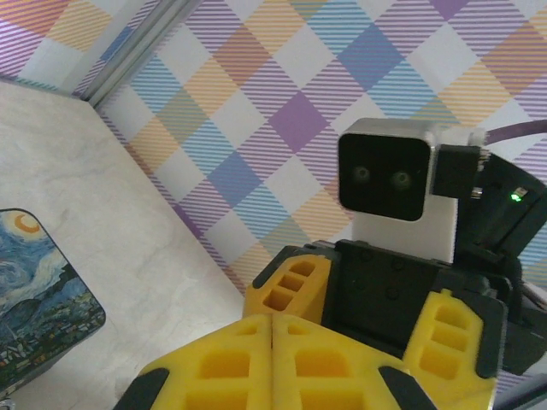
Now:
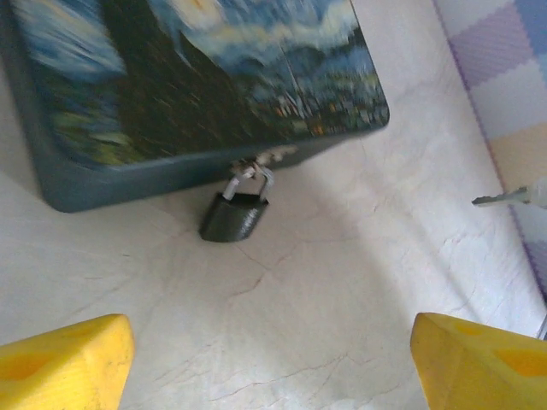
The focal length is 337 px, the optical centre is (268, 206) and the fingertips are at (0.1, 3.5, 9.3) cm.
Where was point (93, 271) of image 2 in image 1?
out of view
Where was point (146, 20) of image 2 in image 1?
out of view
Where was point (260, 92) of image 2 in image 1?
out of view
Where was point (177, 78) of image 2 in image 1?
out of view
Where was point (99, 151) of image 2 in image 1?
out of view
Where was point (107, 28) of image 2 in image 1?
out of view
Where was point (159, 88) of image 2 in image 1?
out of view
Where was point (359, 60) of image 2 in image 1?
[72, 288]
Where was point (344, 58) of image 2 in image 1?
[58, 293]
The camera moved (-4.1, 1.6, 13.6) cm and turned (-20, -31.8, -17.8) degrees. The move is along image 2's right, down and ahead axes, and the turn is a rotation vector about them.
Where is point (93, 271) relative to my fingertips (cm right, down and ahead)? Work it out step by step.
In image 1: out of view, so can't triangulate
Depth by eye ≈ 15.4 cm
Right of the camera = (x - centre x) * depth / focal length = (93 - 268) * 15.4 / 337 = -8.0 cm
Down from the camera = (y - centre y) * depth / focal length = (271 - 206) * 15.4 / 337 = 3.0 cm
Offset = (right, down, depth) - fingertips = (-8.0, 3.0, 15.4) - (0.1, 3.5, 9.3) = (-8.1, -0.5, 6.1) cm
Between the fingers? no
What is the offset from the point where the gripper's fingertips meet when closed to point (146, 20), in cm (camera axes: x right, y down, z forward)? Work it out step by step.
In image 1: out of view, so can't triangulate
Depth by eye ≈ 11.3 cm
Right of the camera = (x - centre x) * depth / focal length = (146 - 268) * 11.3 / 337 = -4.1 cm
Down from the camera = (y - centre y) * depth / focal length = (20 - 206) * 11.3 / 337 = -6.2 cm
Offset = (right, down, depth) - fingertips = (-4.1, -6.2, 11.3) - (0.1, 3.5, 9.3) = (-4.2, -9.7, 2.0) cm
Between the fingers? no
